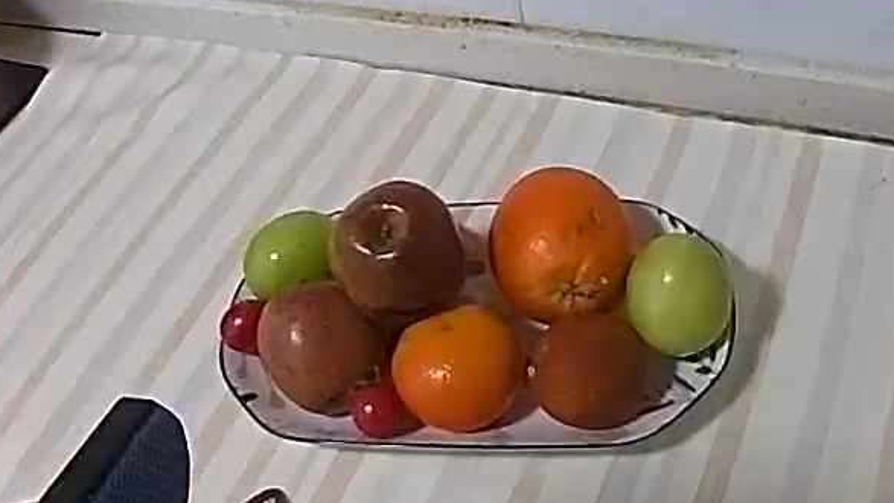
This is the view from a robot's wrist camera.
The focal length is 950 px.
If you rotated this photo by 180 degrees, would the green apple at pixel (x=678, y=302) be the lower of the two, compared with the small red fruit at pixel (x=381, y=418)? Answer: yes
To centre the green apple in the photo, should the camera be panned right or left? Answer: right
After turning the image 90 degrees counterclockwise, is the green apple below or above the small red fruit at pixel (x=381, y=418)? Answer: above
